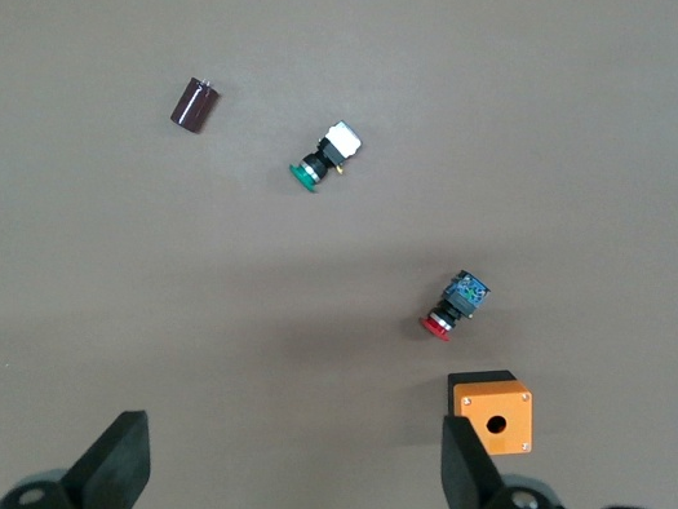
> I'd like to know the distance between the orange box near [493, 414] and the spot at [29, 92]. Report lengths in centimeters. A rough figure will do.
62cm.
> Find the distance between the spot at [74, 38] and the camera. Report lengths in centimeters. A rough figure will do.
53cm.
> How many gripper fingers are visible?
Two
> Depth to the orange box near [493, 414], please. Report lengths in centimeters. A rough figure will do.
55cm.
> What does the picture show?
A gripper above a plain grey-beige surface holding a dark brown cylinder, two push-button switches, one green and one red, and an orange and black box with a hole.
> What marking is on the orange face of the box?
A round dark hole in the middle
